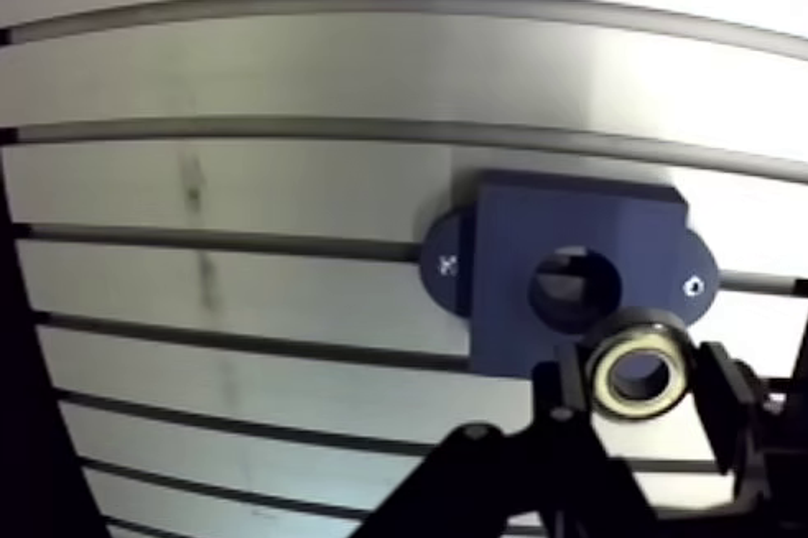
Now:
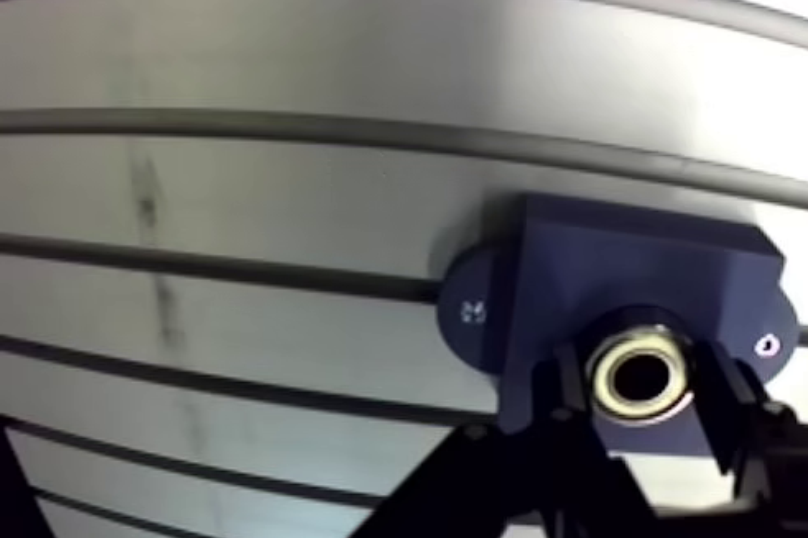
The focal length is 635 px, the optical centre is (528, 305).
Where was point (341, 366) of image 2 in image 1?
[350, 320]
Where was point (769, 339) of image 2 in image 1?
[695, 281]
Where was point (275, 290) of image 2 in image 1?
[296, 258]
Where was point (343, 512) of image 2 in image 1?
[354, 457]
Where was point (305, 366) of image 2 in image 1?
[321, 322]
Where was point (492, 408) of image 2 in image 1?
[466, 351]
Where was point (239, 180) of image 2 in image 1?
[267, 170]
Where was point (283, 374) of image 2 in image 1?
[303, 330]
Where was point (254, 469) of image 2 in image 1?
[278, 420]
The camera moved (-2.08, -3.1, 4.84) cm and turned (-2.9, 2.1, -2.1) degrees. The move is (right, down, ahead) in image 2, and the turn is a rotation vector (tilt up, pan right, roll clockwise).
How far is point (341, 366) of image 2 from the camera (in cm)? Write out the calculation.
Match in image 1: (350, 320)
Lens distortion: small
Without the rotation = (350, 320) rotated by (2.9, -2.1, 2.1) degrees = (325, 281)
Parallax in y = 281 - 366 = -85 px
Pixels from centre = 281 - 305 = -24 px
Depth = (focal length * move down - pixels from centre * move ahead) / parallax = (635 * (-3.1) - (-24) * 4.84) / (-85) = (-1968.5 - (-116.16)) / (-85) = -1852.34 / (-85) = 21.8 cm
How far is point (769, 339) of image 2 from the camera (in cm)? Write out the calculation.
Match in image 1: (695, 281)
Lens distortion: too large to triangulate
Estimated depth ≈ 19.9 cm
